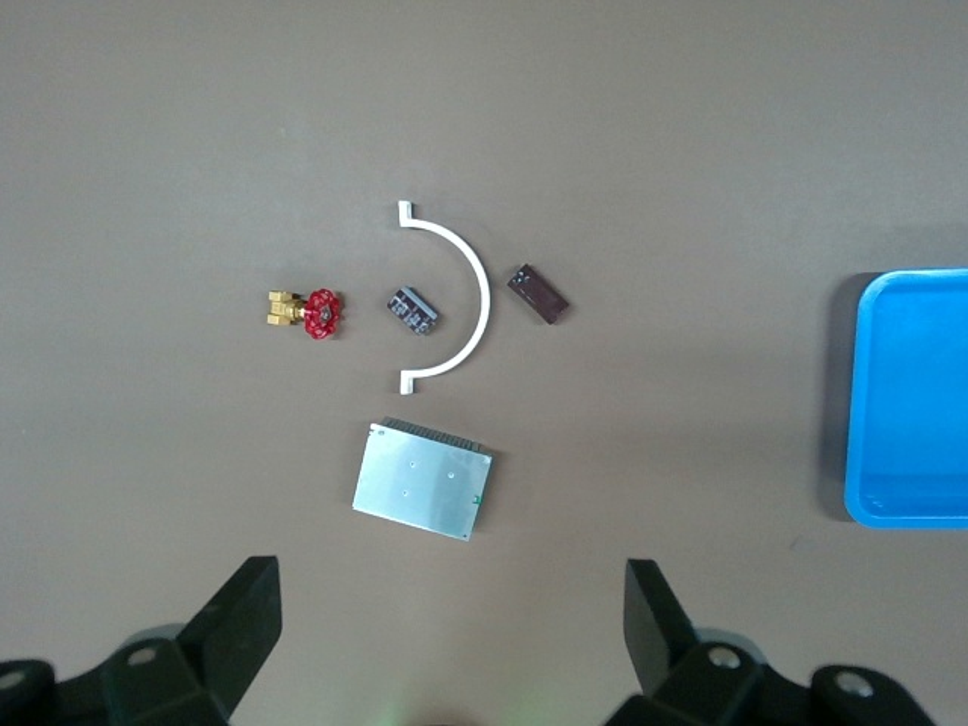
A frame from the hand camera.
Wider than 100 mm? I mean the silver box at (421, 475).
Yes
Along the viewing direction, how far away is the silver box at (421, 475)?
0.616 m
